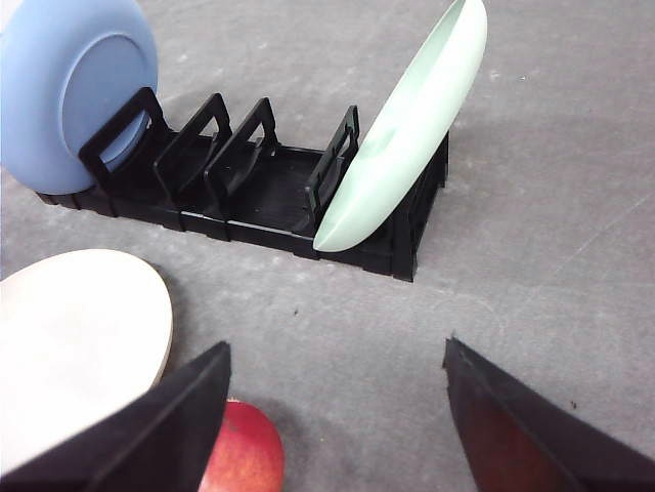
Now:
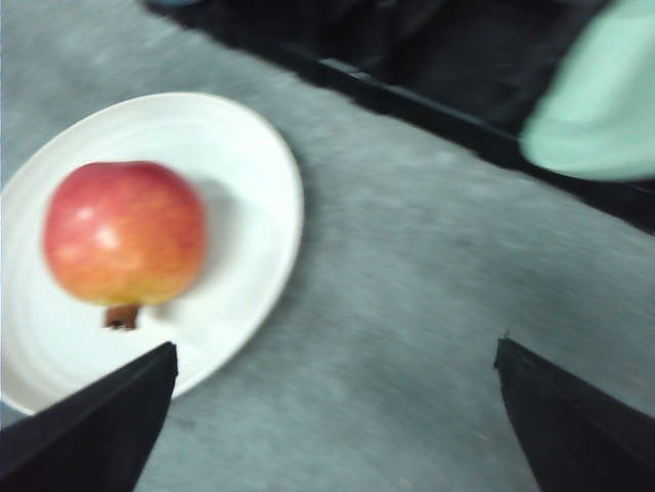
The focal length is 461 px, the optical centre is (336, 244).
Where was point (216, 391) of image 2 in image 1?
hidden
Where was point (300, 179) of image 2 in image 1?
[175, 296]
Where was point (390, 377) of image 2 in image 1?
hidden
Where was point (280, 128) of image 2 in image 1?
[158, 263]
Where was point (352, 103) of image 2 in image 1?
[209, 237]
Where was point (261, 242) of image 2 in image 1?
[148, 346]
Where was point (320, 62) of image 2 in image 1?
[181, 213]
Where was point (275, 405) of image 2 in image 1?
hidden
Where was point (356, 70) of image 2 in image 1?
[204, 215]
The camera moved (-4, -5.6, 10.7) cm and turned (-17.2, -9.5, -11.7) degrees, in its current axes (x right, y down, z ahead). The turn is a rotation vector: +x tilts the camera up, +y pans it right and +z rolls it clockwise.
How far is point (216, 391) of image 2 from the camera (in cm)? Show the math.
Same point in image 1: hidden, so can't triangulate
Depth by eye ≈ 24.2 cm
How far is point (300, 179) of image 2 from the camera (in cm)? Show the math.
Same point in image 1: (175, 296)
Lens distortion: small
With the camera's turn undone = (175, 296) rotated by (17.2, 9.5, 11.7) degrees = (261, 132)
Parallax in y = 132 - 179 = -47 px
Pixels from centre = 132 - 244 = -112 px
Depth = (focal length × move down - pixels from centre × move ahead) / parallax = (461 × (-5.6) - (-112) × 10.7) / (-47) = (-2581.6 - (-1198.4)) / (-47) = -1383.2 / (-47) = 29.4 cm
